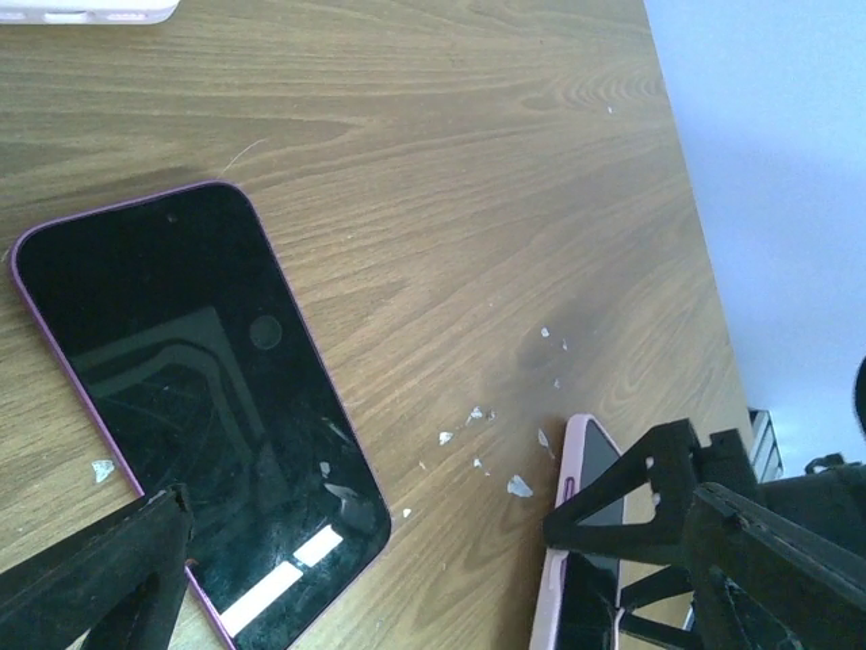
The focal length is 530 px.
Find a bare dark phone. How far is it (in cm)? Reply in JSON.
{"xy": [190, 406], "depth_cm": 15.8}
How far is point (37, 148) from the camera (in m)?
0.14
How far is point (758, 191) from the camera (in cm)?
56.5
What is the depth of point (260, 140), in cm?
19.5
